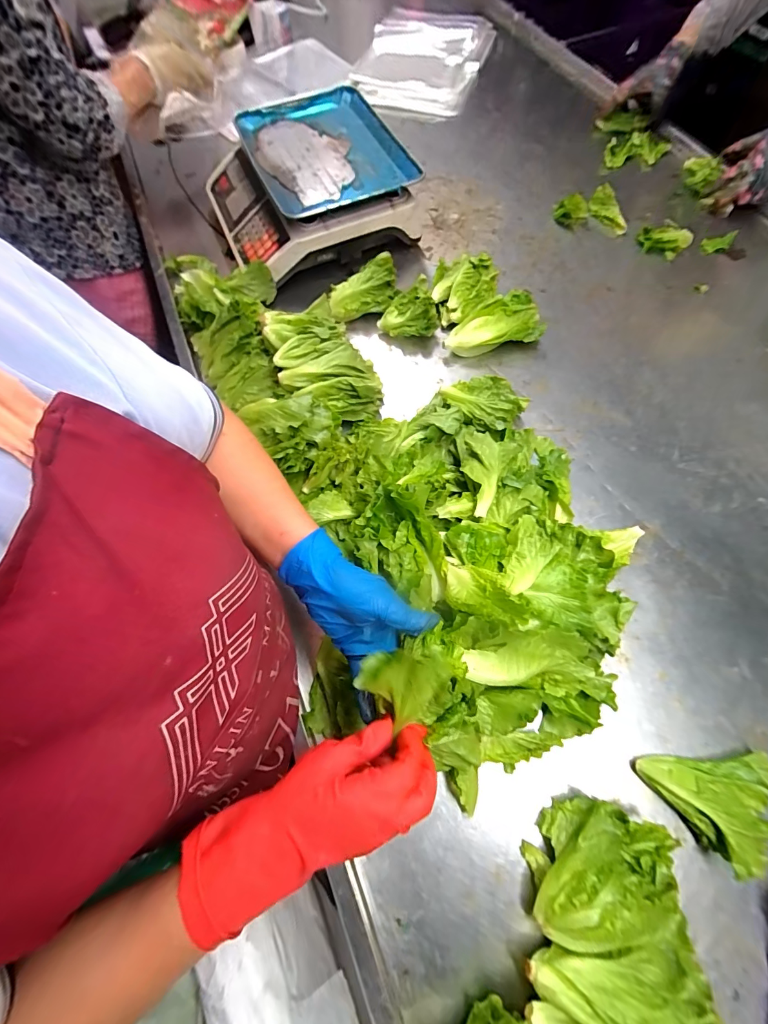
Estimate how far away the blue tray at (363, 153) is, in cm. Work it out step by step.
Edges: (236, 116), (422, 178)
Actual size: about 34.5 cm
Size in the image = sqrt((422 - 236)^2 + (178 - 116)^2) = 196 px
Focal length: about 380 px
Depth = focal length * actual size / size in the image = 380 * 34.5 / 196 = 66.9 cm
